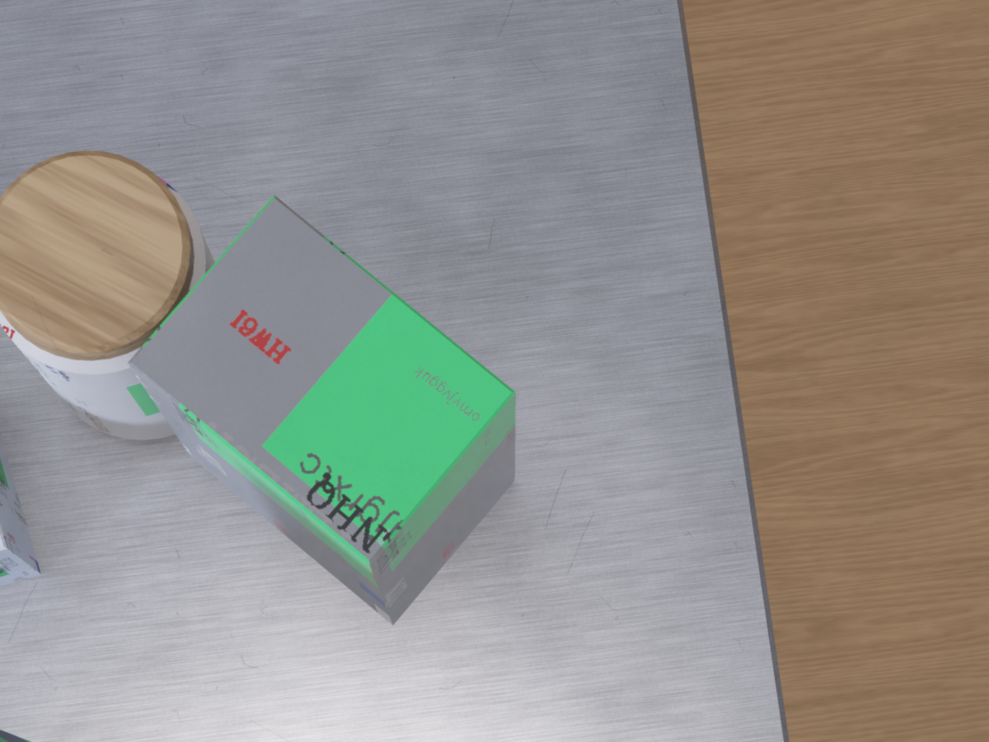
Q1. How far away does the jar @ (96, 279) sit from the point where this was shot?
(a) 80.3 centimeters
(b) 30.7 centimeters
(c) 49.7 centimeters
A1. (a) 80.3 centimeters

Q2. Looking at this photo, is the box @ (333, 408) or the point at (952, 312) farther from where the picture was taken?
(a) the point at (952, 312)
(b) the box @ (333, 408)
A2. (a) the point at (952, 312)

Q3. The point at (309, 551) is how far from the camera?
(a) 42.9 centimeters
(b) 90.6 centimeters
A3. (b) 90.6 centimeters

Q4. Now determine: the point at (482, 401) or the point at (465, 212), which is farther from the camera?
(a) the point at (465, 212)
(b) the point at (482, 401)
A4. (a) the point at (465, 212)

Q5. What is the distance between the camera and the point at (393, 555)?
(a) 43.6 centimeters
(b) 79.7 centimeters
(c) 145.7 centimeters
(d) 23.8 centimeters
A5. (b) 79.7 centimeters

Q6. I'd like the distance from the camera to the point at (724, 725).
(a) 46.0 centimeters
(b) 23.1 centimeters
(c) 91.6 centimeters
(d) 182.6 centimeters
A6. (c) 91.6 centimeters

